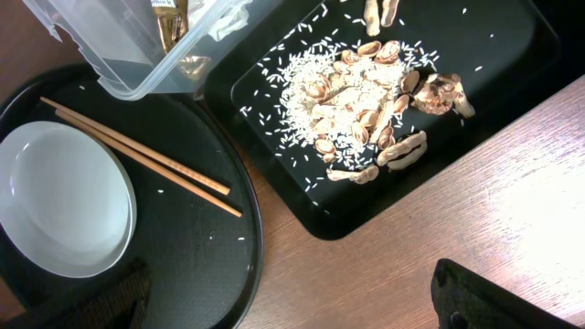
In this image, how far are the gripper's fingertips from the black tray near [518, 56] in cm? Return JSON. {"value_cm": 27.5}
